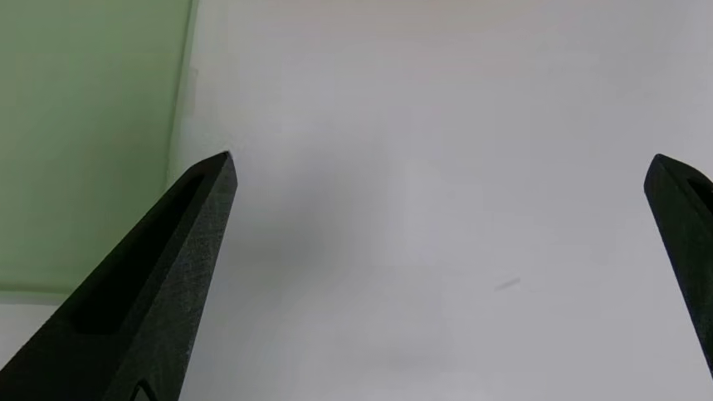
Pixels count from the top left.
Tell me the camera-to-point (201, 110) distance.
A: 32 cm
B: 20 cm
A
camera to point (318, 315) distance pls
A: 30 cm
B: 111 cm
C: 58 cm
A
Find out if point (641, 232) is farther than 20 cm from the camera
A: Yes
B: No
A
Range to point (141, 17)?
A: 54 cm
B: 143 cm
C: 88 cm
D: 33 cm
D
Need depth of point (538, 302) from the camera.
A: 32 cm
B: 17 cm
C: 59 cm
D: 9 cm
A
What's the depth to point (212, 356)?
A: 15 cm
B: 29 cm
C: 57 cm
B
